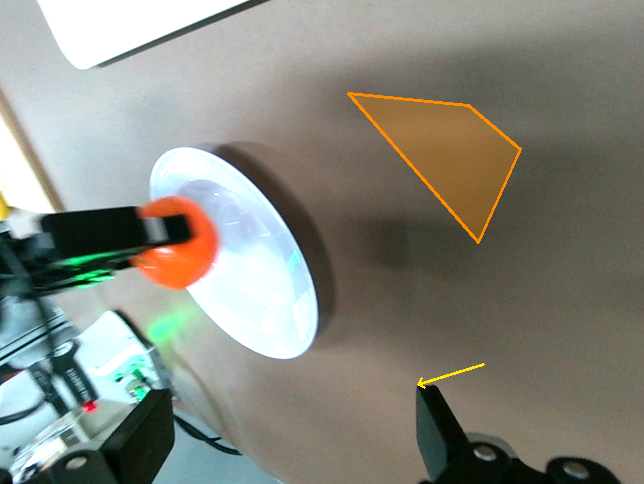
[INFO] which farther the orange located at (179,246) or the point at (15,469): the point at (15,469)
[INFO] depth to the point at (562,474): 95 millimetres
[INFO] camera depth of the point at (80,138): 553 millimetres
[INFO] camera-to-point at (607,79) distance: 170 millimetres
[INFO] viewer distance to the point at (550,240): 217 millimetres
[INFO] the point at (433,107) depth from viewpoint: 224 millimetres
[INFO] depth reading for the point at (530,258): 229 millimetres
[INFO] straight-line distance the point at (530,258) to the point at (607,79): 96 millimetres
